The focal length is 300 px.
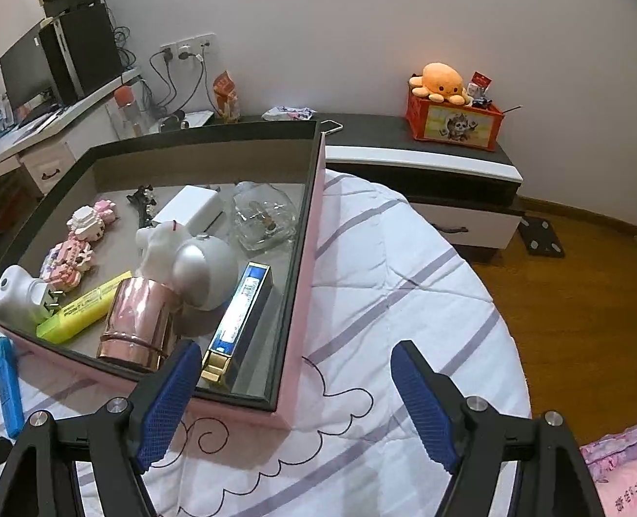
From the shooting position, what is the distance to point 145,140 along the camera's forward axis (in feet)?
0.870

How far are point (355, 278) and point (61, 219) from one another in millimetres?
309

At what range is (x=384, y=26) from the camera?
815 millimetres

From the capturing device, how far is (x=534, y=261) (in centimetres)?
108.8

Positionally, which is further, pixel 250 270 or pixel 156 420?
pixel 250 270

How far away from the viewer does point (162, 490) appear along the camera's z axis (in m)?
0.113

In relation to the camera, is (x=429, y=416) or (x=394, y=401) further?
(x=394, y=401)

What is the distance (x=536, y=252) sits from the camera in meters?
1.110

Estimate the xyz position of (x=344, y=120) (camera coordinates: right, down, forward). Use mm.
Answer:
(105, -528, 1060)

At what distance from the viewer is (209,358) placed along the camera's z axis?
0.148 metres

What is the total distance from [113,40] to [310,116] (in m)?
0.892

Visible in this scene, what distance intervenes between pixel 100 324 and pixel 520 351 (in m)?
1.124

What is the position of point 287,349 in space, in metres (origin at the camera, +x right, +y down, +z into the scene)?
(-0.013, 0.038, 0.122)

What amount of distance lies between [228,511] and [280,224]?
199mm

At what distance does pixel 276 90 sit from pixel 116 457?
1.239 meters

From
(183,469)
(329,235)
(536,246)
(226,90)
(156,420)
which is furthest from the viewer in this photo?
(536,246)

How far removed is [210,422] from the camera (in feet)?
0.471

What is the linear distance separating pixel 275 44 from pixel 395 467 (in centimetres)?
120.3

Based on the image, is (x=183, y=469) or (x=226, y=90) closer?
(x=183, y=469)

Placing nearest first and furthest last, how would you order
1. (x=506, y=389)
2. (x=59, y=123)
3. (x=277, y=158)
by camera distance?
(x=506, y=389) → (x=277, y=158) → (x=59, y=123)

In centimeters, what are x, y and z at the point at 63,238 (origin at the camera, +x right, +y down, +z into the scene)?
(-27.6, -2.5, 24.0)

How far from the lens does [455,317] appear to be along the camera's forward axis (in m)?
0.182

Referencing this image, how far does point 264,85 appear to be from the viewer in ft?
3.402
